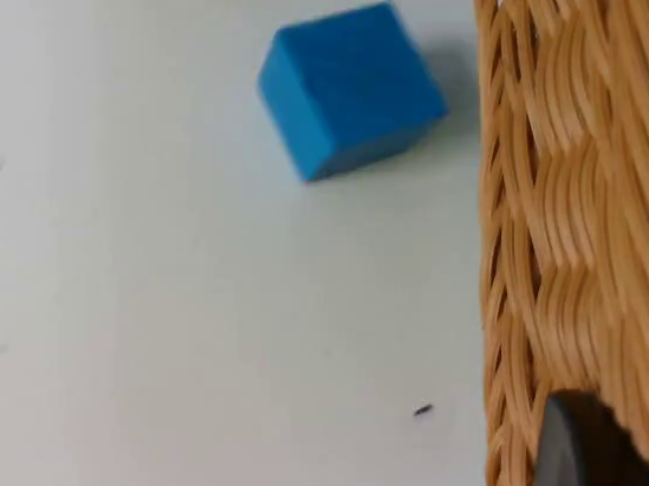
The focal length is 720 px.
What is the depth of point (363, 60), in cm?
28.1
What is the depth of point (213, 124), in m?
0.31
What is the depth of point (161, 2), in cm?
31.7
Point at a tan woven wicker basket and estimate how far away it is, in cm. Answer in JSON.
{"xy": [635, 271], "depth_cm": 9.0}
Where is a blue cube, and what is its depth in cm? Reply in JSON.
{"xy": [351, 94], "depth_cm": 27.4}
